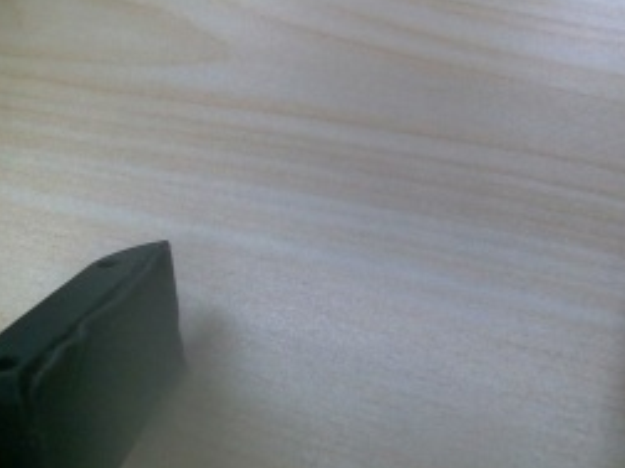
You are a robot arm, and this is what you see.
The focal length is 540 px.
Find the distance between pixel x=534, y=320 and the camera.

Close to 4 inches.

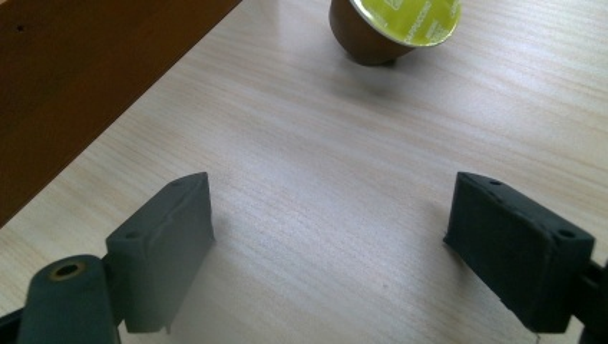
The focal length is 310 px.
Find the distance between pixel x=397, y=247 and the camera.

Close to 4 inches.

